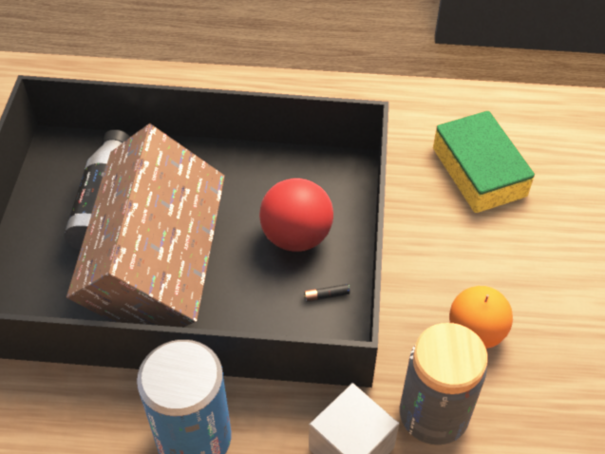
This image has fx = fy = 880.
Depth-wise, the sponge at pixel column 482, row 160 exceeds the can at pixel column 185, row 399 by 26.0cm.
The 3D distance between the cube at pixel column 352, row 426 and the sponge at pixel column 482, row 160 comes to 34.6cm.
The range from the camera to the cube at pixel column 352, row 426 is 73.3cm.
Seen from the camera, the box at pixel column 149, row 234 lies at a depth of 79.9cm.
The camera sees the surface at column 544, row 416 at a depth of 79.6cm.
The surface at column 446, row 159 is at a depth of 96.4cm.
